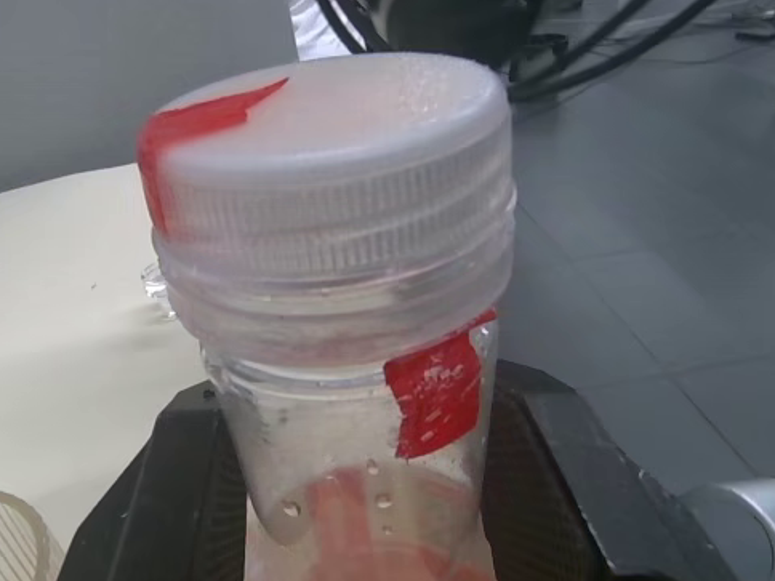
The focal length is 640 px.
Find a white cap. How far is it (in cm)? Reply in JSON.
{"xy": [333, 229], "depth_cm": 5.3}
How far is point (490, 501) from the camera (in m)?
0.078
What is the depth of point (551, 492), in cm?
6.2
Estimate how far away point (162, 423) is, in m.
0.074
